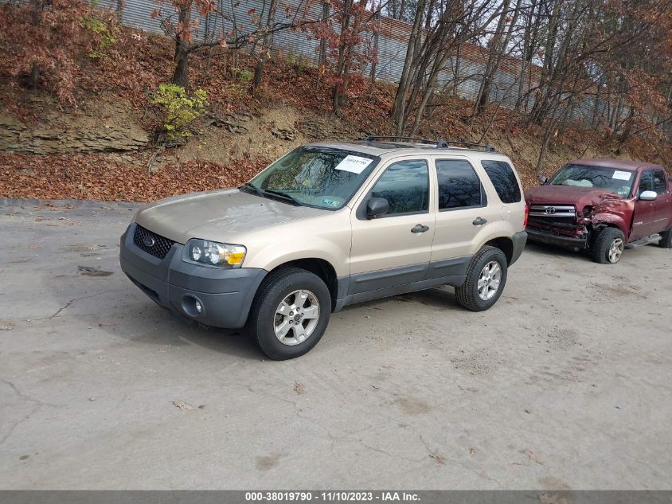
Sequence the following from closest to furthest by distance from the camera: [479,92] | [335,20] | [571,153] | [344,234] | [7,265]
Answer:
[344,234] < [7,265] < [335,20] < [479,92] < [571,153]

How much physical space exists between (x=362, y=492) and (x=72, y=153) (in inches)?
449

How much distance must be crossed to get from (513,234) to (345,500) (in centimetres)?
453

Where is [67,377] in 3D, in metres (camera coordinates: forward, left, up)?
(4.28, 2.00, -0.93)

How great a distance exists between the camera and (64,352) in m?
4.68

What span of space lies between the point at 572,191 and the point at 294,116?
8.30 metres

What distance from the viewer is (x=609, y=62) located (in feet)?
56.5

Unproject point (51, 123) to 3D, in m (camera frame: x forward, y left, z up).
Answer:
(12.43, 6.15, 2.77)

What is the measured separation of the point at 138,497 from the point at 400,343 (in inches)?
120

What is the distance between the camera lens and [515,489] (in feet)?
11.4

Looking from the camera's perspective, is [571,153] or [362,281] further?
[571,153]

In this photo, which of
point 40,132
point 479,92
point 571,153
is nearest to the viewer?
point 40,132

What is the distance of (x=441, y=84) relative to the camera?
806 inches

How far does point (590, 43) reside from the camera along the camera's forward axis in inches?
685

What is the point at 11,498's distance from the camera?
2.96 meters

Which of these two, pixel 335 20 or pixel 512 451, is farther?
pixel 335 20

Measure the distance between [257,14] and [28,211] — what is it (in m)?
10.1

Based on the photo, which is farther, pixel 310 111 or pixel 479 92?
pixel 479 92

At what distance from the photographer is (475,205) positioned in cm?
645

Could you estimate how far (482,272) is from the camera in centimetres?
667

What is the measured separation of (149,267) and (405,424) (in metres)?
2.45

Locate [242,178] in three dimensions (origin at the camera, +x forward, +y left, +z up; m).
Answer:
(13.77, 2.24, 1.75)

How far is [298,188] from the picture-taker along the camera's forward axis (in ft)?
18.5
